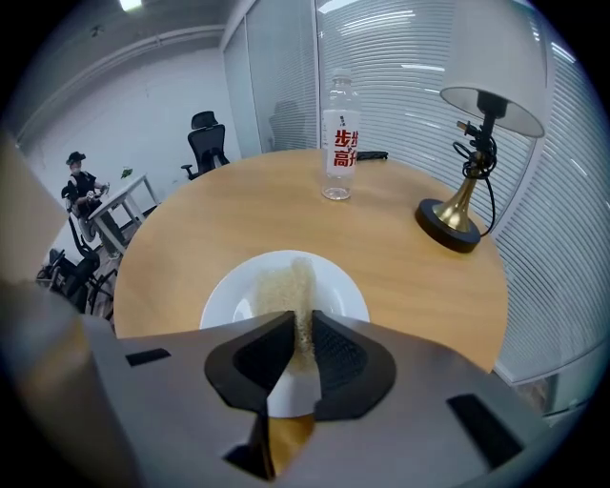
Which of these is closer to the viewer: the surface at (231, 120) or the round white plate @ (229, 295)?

The nearer one is the round white plate @ (229, 295).

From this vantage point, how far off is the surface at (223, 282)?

15.1 cm from the camera.

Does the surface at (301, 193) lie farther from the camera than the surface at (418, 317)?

Yep.

